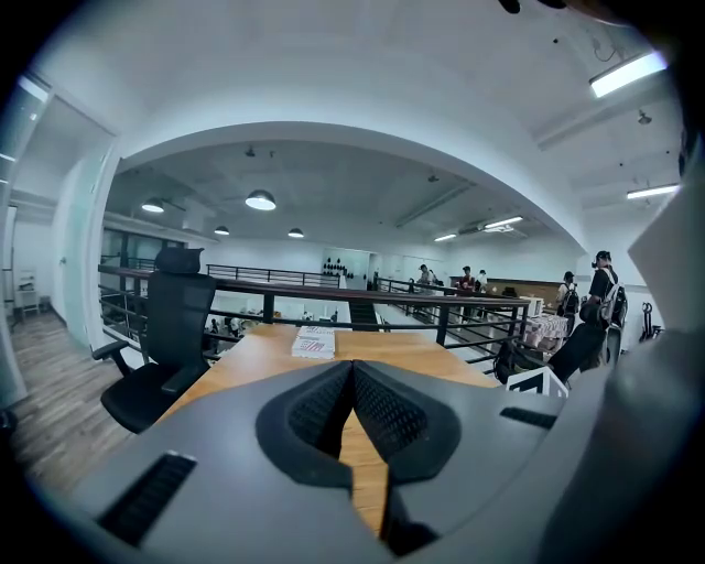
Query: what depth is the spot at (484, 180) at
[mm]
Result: Roughly 1444 mm.
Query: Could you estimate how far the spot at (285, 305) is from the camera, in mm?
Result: That's 6632 mm.
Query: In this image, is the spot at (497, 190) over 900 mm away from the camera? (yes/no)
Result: yes
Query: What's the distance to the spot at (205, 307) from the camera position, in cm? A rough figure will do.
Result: Depth: 80 cm.
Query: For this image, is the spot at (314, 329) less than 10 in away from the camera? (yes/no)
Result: no
